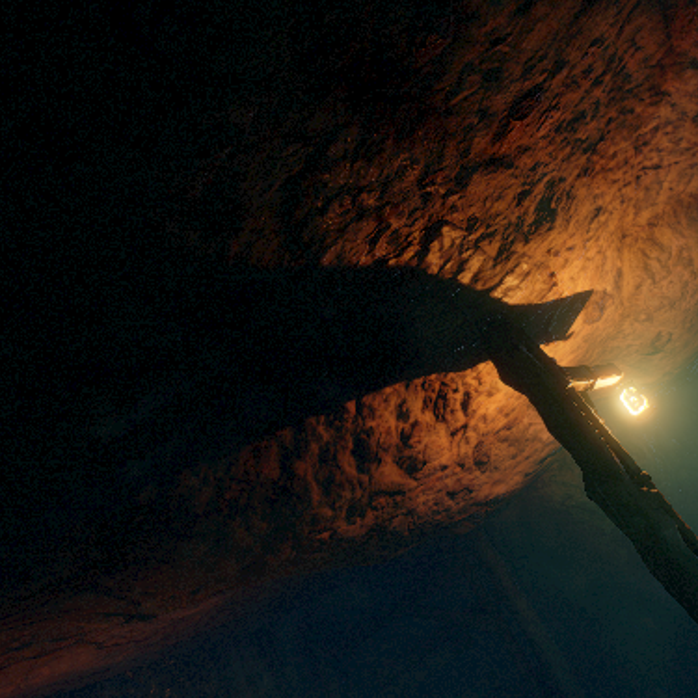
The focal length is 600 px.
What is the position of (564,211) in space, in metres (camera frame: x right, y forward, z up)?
(1.93, 5.03, 1.23)

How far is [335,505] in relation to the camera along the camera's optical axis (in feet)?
20.5

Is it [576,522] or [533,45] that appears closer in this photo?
[533,45]

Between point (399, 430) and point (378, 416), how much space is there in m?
0.45

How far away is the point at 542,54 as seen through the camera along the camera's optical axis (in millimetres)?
3477

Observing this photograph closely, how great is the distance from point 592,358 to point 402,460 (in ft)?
11.2

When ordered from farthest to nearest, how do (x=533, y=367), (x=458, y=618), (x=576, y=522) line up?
(x=576, y=522)
(x=458, y=618)
(x=533, y=367)

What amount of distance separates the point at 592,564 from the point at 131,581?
8.43 metres

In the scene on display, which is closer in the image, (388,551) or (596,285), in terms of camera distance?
(596,285)

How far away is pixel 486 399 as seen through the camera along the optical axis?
7.01 meters

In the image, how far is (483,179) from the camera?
13.6 ft

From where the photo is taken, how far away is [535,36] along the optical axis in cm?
332

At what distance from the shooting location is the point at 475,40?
124 inches

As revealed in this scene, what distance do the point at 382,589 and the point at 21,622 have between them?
7083mm

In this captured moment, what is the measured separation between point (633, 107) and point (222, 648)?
399 inches

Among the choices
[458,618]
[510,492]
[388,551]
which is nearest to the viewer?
[388,551]

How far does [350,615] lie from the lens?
11127 millimetres

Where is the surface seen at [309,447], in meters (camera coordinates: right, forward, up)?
(-0.32, 5.70, -0.91)

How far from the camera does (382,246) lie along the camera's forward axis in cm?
414

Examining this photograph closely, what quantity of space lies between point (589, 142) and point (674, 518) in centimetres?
318

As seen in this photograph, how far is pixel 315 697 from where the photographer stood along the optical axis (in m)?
11.2

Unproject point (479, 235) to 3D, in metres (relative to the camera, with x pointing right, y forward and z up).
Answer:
(1.04, 4.52, 0.89)

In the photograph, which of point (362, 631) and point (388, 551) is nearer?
point (388, 551)
